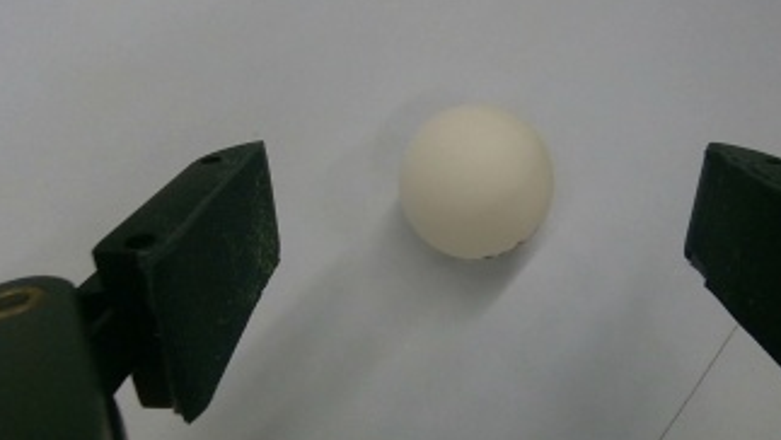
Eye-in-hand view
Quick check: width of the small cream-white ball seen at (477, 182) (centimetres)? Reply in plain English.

The real-world width of the small cream-white ball seen at (477, 182) is close to 3.7 centimetres.

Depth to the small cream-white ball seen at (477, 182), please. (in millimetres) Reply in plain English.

The camera is separated from the small cream-white ball seen at (477, 182) by 121 millimetres.

